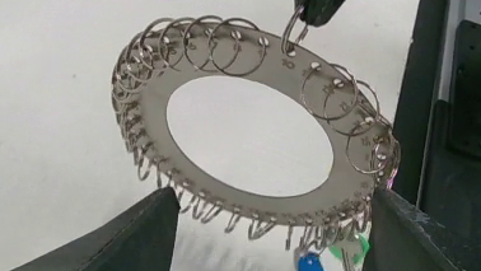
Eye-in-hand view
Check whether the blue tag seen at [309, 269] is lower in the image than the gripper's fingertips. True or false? True
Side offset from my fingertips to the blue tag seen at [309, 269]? 2.1 cm to the right
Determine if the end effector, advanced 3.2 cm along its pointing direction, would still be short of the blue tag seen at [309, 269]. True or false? True
